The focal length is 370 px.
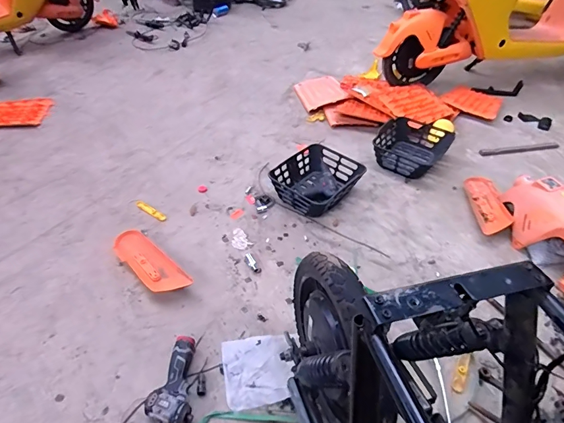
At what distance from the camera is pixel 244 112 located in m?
2.048

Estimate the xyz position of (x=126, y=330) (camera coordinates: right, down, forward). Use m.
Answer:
(-0.456, 0.349, 1.041)

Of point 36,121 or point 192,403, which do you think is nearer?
point 192,403

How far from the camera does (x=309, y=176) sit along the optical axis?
5.403ft

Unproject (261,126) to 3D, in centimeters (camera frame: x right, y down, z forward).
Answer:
(-11.1, -45.1, 195.2)

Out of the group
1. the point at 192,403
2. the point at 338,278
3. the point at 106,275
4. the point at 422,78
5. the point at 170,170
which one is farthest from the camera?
the point at 422,78

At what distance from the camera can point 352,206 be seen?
1550mm

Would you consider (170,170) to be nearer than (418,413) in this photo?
No

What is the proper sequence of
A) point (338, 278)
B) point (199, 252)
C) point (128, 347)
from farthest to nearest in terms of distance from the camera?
point (199, 252)
point (128, 347)
point (338, 278)

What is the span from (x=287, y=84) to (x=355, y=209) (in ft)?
3.873

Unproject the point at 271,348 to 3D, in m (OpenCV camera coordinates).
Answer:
(-0.033, 0.385, 1.034)

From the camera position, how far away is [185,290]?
1145 mm

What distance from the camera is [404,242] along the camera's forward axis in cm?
139.3

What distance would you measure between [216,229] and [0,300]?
72.6 cm

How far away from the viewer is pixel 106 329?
3.411 ft

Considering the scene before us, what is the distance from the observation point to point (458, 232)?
56.93 inches

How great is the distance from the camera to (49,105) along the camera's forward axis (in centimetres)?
188.7

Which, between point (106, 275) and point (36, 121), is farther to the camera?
point (36, 121)

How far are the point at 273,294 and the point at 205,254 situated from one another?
0.941ft

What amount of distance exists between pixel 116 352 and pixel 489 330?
921mm

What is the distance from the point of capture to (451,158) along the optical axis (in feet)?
6.075

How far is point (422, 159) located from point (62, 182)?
1640 mm

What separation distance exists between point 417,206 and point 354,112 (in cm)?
71.3
